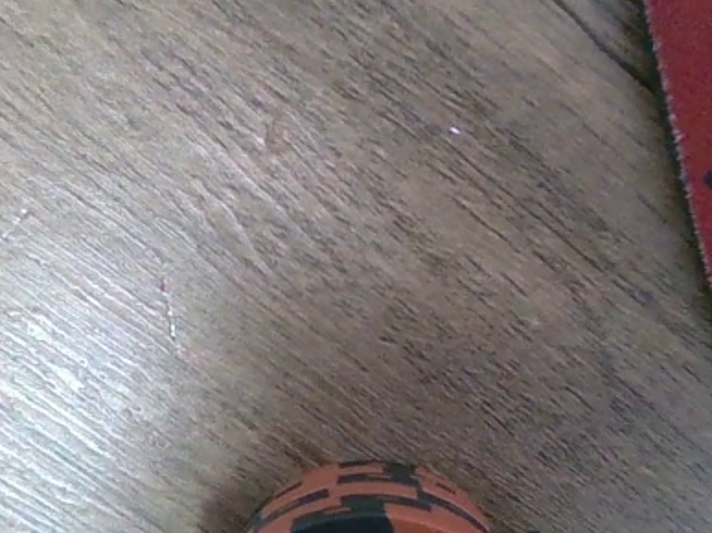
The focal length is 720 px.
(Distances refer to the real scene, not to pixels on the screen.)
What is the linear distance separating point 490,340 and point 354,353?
0.018 m

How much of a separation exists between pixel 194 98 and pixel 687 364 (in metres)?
0.073

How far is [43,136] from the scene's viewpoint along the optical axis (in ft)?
0.297

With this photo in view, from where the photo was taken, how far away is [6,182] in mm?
91

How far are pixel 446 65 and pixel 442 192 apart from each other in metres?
0.015

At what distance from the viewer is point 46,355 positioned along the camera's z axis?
0.307 feet

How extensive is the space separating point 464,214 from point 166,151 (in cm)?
3.8

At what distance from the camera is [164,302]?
9.3 cm

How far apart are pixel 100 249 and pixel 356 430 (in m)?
0.041

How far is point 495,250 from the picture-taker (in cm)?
9.3

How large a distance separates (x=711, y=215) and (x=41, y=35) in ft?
0.282

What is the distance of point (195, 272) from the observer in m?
0.093

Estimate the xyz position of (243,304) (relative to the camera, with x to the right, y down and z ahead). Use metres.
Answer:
(-0.015, 0.005, 0.093)

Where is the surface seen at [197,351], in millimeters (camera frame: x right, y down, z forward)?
(-21, 11, 94)

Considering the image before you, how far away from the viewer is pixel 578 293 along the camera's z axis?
94 mm

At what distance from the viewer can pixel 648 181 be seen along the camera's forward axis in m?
0.093

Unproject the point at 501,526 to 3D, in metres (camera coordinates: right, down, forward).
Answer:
(0.020, 0.036, 0.098)

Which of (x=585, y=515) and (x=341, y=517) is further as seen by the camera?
(x=585, y=515)

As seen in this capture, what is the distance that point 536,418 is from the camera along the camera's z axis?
0.096 meters
